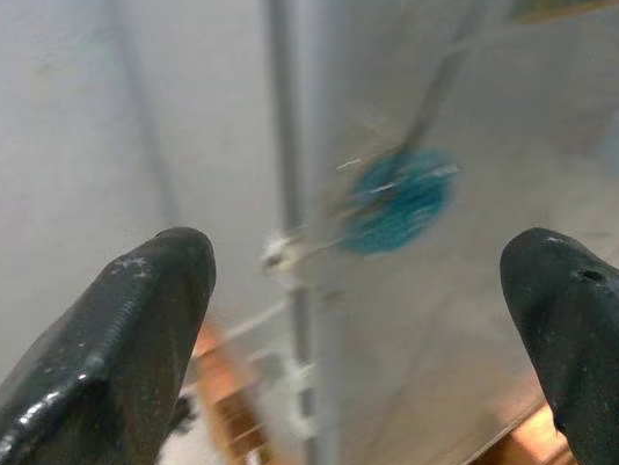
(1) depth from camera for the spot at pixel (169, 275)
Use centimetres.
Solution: Somewhere near 7.7 centimetres.
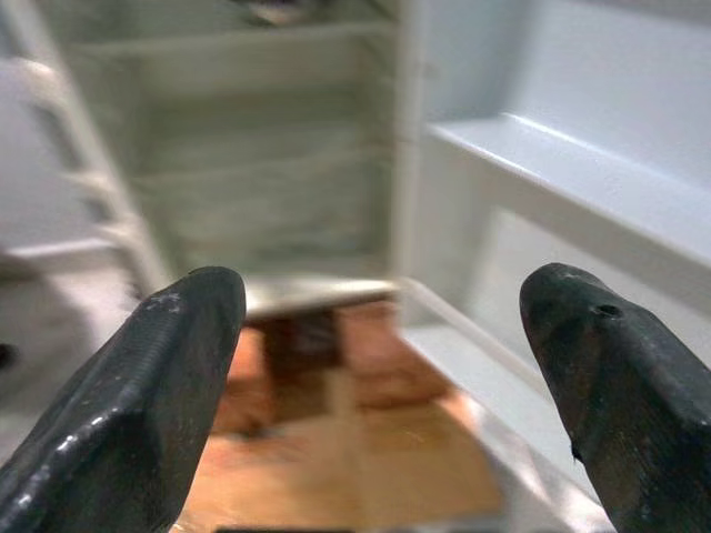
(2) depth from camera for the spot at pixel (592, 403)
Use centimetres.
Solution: Somewhere near 7.5 centimetres.
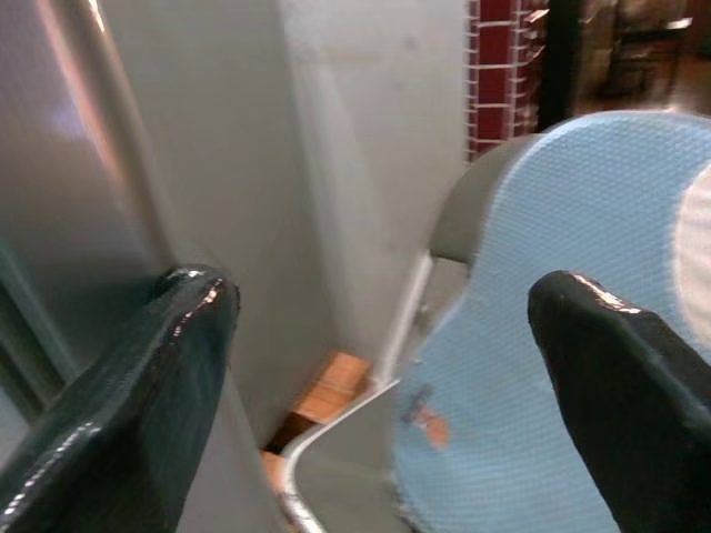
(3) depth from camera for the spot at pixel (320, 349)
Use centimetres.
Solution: Somewhere near 97.8 centimetres.
